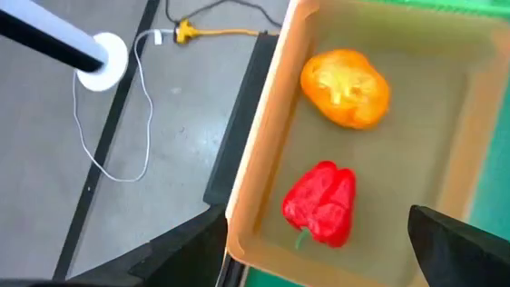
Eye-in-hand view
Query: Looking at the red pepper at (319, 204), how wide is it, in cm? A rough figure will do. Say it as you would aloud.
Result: Six centimetres.
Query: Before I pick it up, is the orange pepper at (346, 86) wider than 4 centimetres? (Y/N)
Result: Y.
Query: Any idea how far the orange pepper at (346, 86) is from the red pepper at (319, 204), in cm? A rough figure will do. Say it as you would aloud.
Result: Eleven centimetres.
